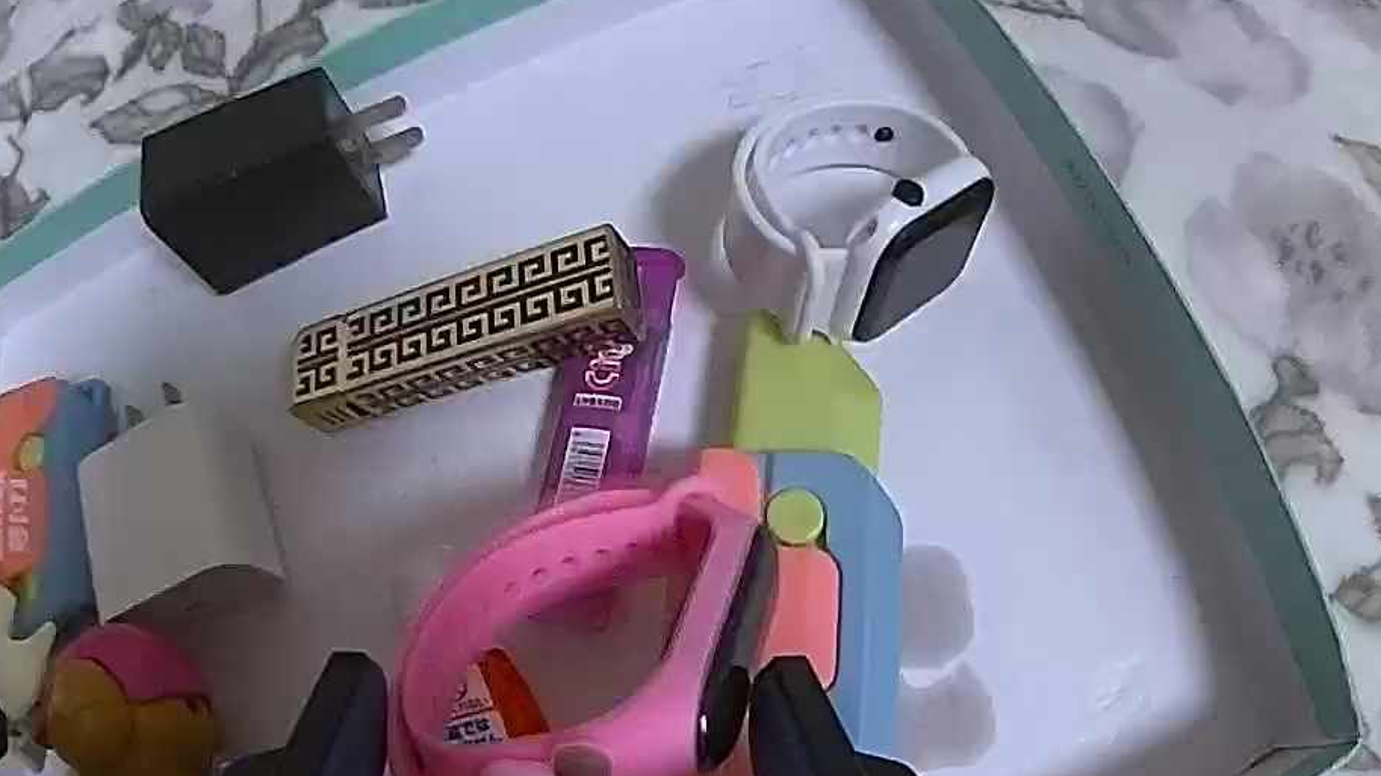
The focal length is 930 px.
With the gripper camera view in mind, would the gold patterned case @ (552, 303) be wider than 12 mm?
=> yes
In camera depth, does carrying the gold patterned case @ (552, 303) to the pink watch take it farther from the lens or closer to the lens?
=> closer
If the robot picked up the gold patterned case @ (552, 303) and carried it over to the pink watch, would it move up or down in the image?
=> down
